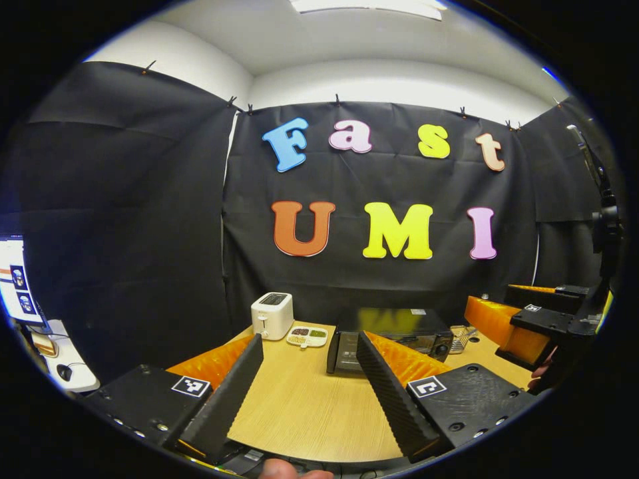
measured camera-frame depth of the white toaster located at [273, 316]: 0.66 meters
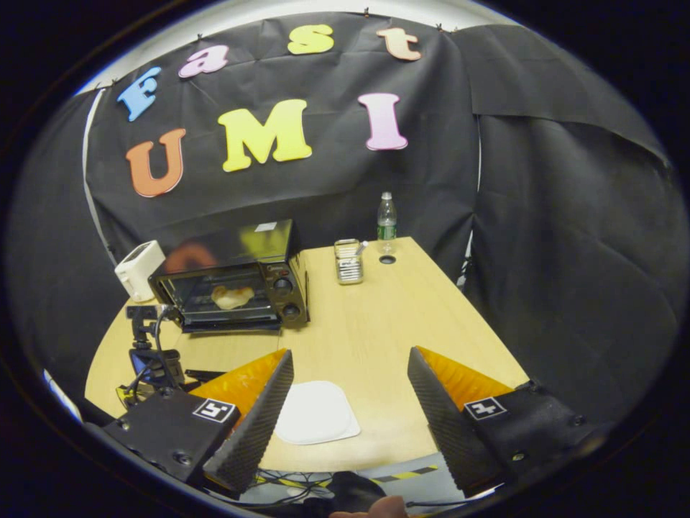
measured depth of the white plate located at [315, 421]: 0.27 meters
